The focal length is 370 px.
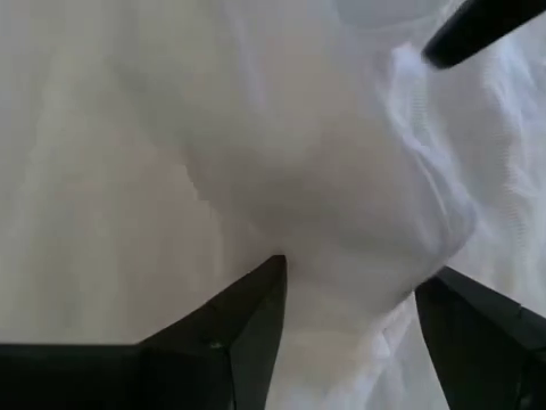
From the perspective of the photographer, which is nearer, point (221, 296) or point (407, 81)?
point (221, 296)

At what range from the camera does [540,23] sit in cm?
15.2

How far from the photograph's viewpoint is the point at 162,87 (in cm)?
13.4

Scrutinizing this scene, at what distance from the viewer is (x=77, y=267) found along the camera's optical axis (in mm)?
130

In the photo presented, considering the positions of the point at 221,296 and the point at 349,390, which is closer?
the point at 221,296

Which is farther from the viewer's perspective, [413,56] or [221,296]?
[413,56]

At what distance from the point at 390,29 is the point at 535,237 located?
0.344ft

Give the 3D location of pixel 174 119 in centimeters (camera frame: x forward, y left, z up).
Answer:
(13.4, 3.5, 3.0)

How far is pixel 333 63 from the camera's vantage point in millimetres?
140

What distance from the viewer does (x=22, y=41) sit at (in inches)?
5.35

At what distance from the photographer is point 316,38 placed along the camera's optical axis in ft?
0.46

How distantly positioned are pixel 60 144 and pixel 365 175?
10.8 cm

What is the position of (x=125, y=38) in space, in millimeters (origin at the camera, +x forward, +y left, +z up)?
(134, 51, 59)

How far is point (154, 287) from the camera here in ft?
0.42

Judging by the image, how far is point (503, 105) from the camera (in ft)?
0.48

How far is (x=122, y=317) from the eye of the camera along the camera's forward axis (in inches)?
5.04

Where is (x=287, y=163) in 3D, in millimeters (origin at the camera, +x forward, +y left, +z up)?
(134, -5, 15)

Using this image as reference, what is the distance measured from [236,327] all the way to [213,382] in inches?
0.52

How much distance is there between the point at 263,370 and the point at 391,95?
0.11 m

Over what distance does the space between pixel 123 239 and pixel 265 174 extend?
5.4 centimetres

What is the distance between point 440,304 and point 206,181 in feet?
0.29
